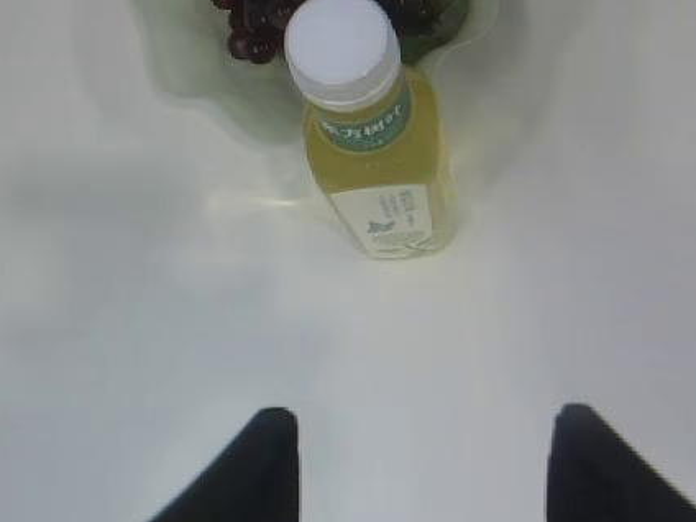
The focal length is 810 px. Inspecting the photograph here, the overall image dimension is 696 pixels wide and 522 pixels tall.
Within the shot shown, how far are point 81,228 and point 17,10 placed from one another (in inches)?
6.67

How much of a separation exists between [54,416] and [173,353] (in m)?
0.076

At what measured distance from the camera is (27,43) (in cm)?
56.0

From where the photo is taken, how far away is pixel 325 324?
472 mm

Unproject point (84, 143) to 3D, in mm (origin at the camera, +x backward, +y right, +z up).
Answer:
(-532, -168, 75)

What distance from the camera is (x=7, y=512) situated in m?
0.478

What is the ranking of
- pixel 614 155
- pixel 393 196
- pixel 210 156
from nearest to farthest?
pixel 393 196 < pixel 614 155 < pixel 210 156

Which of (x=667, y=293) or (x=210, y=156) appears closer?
(x=667, y=293)

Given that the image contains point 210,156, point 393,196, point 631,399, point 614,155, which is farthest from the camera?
point 210,156

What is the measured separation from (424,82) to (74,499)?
0.308m

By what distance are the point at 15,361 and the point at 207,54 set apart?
21.7 cm

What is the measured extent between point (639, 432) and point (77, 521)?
31.4 centimetres

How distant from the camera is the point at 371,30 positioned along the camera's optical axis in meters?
0.284

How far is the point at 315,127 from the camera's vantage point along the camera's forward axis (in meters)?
0.344

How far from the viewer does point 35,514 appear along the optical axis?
1.558 feet

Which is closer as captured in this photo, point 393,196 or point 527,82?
point 393,196

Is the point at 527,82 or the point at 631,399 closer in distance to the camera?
the point at 631,399

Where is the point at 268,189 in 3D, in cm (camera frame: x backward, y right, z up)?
(-50.1, -4.9, 4.4)

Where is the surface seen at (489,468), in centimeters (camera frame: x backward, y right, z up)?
(-43.5, 7.7, -11.2)

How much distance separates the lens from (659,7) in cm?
48.4

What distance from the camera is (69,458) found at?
1.573ft

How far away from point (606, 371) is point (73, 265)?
12.76 inches

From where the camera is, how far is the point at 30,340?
0.503 m
